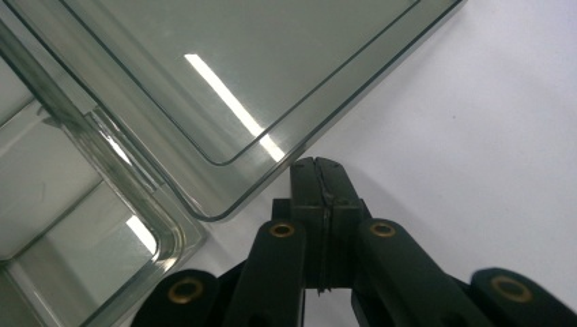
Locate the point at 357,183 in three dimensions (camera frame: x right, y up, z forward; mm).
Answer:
(26, -8, 114)

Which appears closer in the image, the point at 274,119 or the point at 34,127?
the point at 34,127

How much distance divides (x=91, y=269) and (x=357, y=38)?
0.455 ft

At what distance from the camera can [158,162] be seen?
116 millimetres

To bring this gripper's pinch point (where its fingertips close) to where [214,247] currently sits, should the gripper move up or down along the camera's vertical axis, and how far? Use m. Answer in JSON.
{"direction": "down", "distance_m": 0.025}

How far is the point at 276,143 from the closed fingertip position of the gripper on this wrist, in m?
0.020

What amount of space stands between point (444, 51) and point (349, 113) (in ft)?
0.158

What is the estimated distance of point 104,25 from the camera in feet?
0.423

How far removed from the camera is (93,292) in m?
0.109

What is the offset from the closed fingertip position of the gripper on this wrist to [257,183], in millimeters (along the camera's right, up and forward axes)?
(-20, -1, 2)

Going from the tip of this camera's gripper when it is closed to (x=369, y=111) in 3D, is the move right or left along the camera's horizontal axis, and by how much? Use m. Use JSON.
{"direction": "right", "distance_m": 0.024}

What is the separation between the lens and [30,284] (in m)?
0.110

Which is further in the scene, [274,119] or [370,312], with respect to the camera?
[274,119]

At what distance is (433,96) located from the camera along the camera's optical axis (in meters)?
0.118

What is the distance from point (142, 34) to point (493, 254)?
0.543 feet

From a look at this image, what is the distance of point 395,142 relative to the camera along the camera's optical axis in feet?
0.379

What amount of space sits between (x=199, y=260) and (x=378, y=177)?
0.075 metres

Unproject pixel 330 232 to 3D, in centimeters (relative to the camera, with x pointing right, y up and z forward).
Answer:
(1.1, -1.7, 7.5)

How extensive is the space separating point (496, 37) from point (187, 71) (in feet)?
0.423

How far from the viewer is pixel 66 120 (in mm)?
77

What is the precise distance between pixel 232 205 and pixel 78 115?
57 millimetres

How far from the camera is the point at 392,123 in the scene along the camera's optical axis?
0.117 m

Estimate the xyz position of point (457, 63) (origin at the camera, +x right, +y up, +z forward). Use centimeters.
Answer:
(6.9, 4.1, 12.0)

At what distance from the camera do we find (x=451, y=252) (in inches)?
4.22
